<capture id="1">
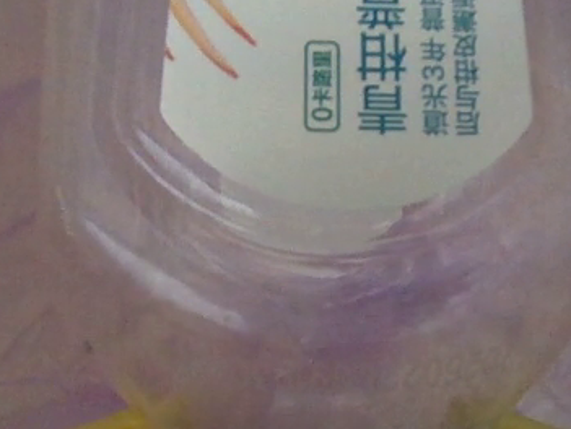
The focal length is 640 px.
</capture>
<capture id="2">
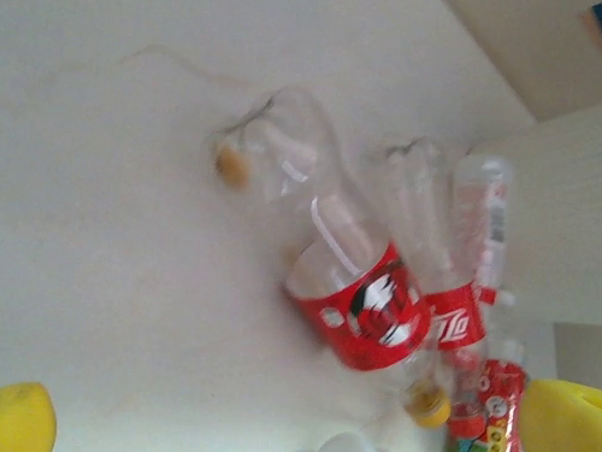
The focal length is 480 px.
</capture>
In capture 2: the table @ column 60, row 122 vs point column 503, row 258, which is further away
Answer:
point column 503, row 258
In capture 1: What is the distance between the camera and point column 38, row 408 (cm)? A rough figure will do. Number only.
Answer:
29
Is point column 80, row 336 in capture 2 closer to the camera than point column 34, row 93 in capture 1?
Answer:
yes
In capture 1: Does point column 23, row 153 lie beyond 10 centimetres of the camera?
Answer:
yes
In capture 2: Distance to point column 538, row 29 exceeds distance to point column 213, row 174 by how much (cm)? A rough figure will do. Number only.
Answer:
36
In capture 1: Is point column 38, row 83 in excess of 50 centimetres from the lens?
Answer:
no
